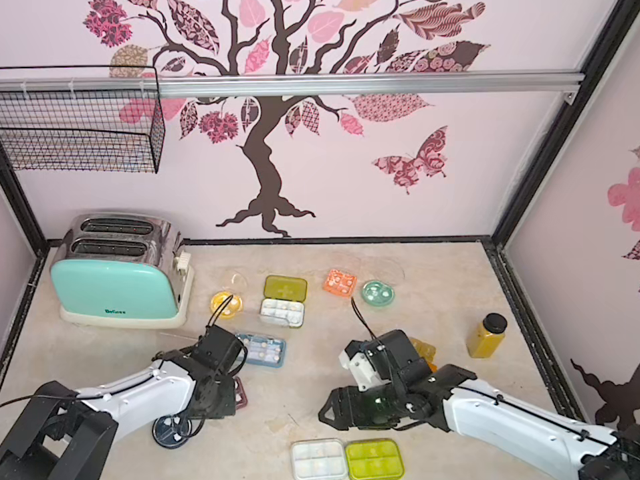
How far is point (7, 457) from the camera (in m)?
0.48
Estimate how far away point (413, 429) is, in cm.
74.0
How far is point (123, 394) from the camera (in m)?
0.54
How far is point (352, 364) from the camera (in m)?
0.82
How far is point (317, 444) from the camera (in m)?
0.89
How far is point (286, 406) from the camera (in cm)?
95.3
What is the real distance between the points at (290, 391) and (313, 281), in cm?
29.4
